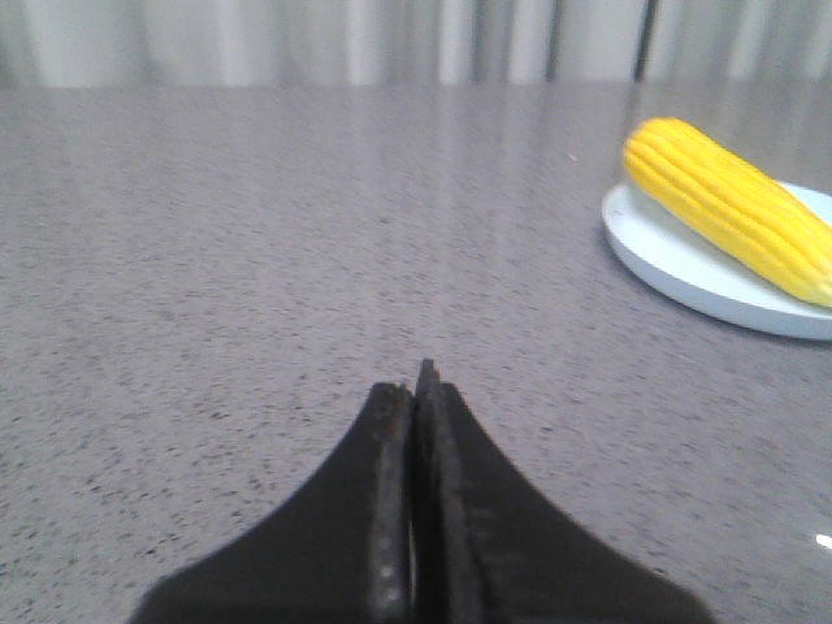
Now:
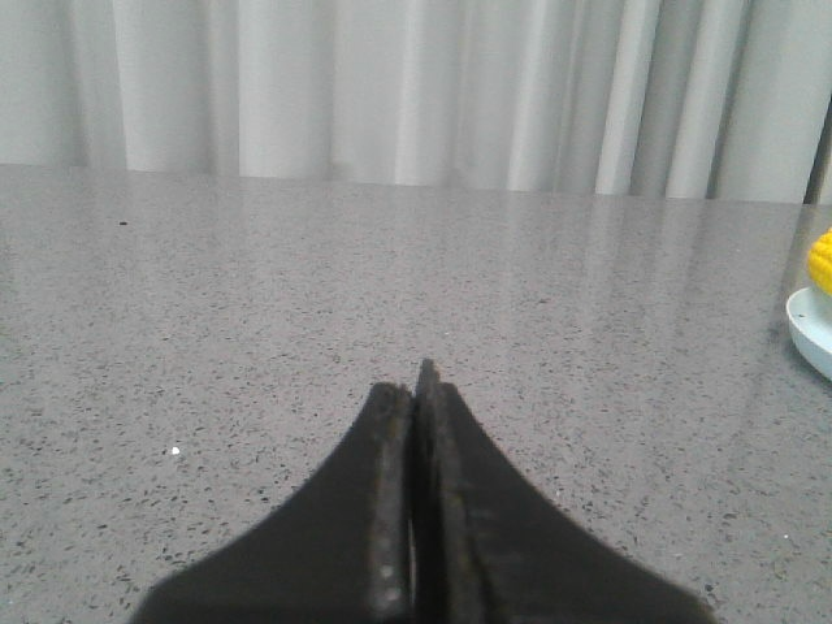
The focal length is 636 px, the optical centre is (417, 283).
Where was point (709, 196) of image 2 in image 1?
[547, 80]
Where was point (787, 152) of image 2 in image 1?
[616, 31]
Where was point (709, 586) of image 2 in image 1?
hidden
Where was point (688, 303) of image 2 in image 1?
[521, 207]
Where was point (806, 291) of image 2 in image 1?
[622, 187]
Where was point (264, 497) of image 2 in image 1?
[92, 492]
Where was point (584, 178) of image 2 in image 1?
[427, 68]
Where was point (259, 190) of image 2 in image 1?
[65, 106]
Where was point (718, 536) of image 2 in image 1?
[535, 452]
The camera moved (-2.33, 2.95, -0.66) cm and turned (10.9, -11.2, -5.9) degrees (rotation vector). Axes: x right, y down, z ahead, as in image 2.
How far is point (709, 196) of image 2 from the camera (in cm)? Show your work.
In image 1: (547, 80)
Lens distortion: small
With the camera's turn undone = (547, 80) rotated by (-10.9, 11.2, 5.9) degrees = (691, 220)
Parallax in y = 220 − 196 = 24 px
Pixels from centre = 220 − 283 = -63 px
Depth = (focal length × move down − pixels from centre × move ahead) ÷ parallax = (636 × 2.95 − (-63) × (-0.66)) ÷ 24 = (1876.2 − 41.58) ÷ 24 = 1834.62 ÷ 24 = 76.4 cm
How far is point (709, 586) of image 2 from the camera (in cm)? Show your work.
In image 1: hidden, so can't triangulate
Depth by eye ≈ 20.7 cm
